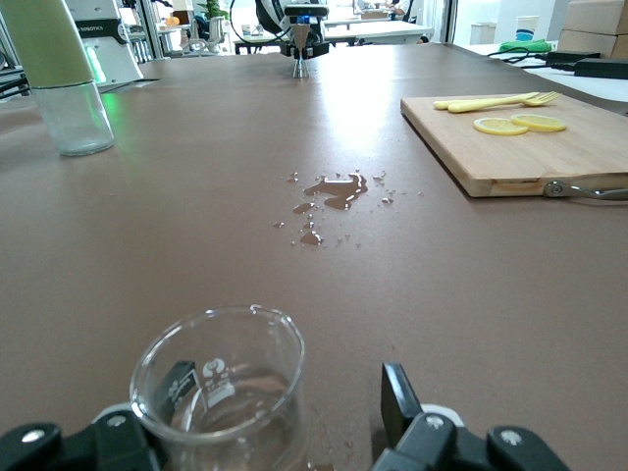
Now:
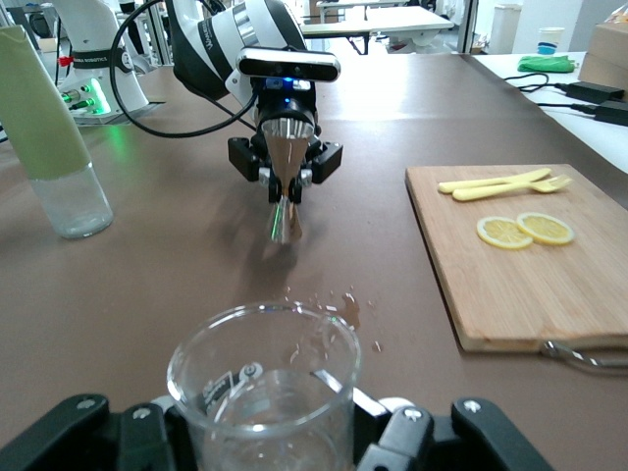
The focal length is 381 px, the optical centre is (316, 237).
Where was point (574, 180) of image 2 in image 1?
[561, 98]
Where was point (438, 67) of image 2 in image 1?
[423, 51]
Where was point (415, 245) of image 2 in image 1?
[415, 145]
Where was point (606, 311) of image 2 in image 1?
[604, 162]
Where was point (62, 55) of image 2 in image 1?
hidden
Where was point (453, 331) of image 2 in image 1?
[459, 187]
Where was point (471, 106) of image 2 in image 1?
[457, 70]
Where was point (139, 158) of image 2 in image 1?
[137, 109]
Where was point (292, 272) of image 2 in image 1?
[297, 164]
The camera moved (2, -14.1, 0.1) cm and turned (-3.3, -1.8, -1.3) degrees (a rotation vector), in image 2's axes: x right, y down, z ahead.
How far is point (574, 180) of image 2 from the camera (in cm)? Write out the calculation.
Match in image 1: (561, 98)
Lens distortion: small
Corrected for the turn = (561, 98) rotated by (3.3, 1.8, 1.3) degrees = (588, 75)
Shift in y = 75 - 180 = -105 px
Pixels from centre = 75 - 237 = -162 px
Depth = (focal length * move down - pixels from centre * move ahead) / shift = (381 * (-14.1) - (-162) * 0.1) / (-105) = (-5372.1 - (-16.2)) / (-105) = -5355.9 / (-105) = 51.0 cm
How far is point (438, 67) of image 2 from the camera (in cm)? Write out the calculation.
Match in image 1: (423, 51)
Lens distortion: small
Corrected for the turn = (423, 51) rotated by (3.3, 1.8, 1.3) degrees = (444, 24)
Shift in y = 24 - 67 = -43 px
Pixels from centre = 24 - 237 = -213 px
Depth = (focal length * move down - pixels from centre * move ahead) / shift = (381 * (-14.1) - (-213) * 0.1) / (-43) = (-5372.1 - (-21.3)) / (-43) = -5350.8 / (-43) = 124.4 cm
